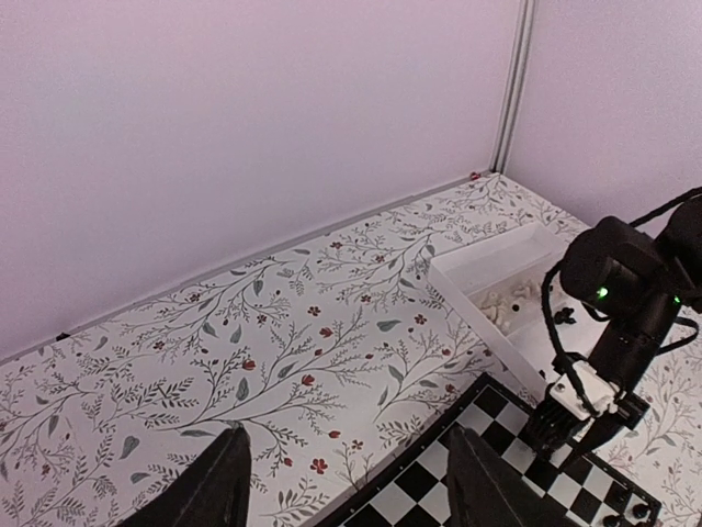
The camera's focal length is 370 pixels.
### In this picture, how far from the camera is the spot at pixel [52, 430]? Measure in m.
0.32 m.

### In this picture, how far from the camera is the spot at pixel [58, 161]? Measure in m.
0.34 m.

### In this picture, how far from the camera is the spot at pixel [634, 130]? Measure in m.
0.57 m.

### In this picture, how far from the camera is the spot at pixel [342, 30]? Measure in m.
0.47 m.

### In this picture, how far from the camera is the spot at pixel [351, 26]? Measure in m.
0.48 m.

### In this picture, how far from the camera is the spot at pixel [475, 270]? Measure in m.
0.56 m.

